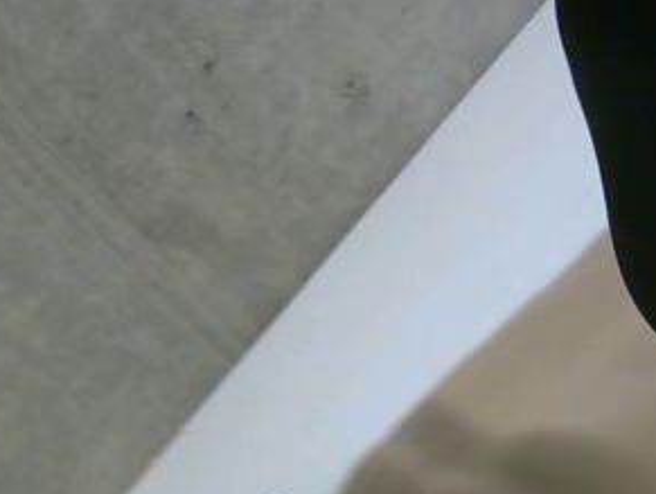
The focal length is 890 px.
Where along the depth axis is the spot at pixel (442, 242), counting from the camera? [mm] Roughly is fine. 545 millimetres
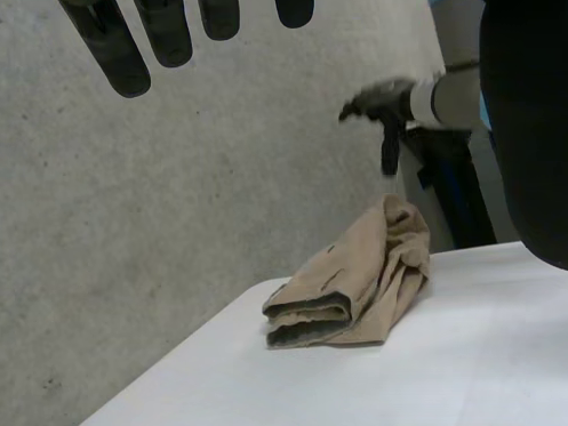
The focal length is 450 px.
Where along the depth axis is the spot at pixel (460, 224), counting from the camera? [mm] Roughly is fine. 1972 millimetres
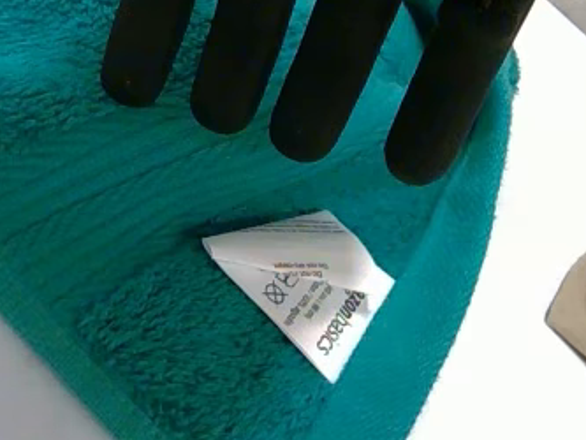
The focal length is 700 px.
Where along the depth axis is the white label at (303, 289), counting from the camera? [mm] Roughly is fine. 173 millimetres
